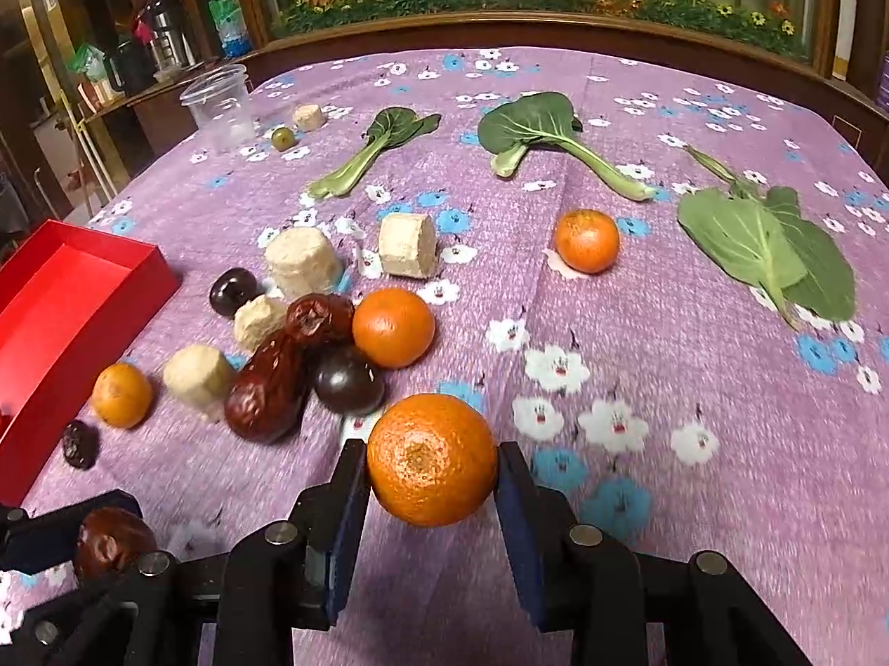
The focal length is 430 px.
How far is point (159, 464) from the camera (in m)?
0.164
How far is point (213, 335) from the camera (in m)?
0.215
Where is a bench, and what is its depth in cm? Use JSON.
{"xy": [715, 453], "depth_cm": 13.8}
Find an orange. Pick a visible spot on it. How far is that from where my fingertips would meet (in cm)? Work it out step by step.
Where the fingertips would meet: pixel (430, 458), depth ≈ 12.9 cm
Orange: pixel (432, 460), depth ≈ 10.3 cm
Ahead = object depth − fingertip depth = 10.3 − 12.9 = -2.6 cm
Right of the fingertips ≈ 0.0 cm
Down from the fingertips ≈ -0.7 cm
Straight-line distance = √(ahead² + right² + down²) = √((-2.6)² + 0.0² + (-0.7)²) = 2.7 cm
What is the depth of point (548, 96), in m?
0.299
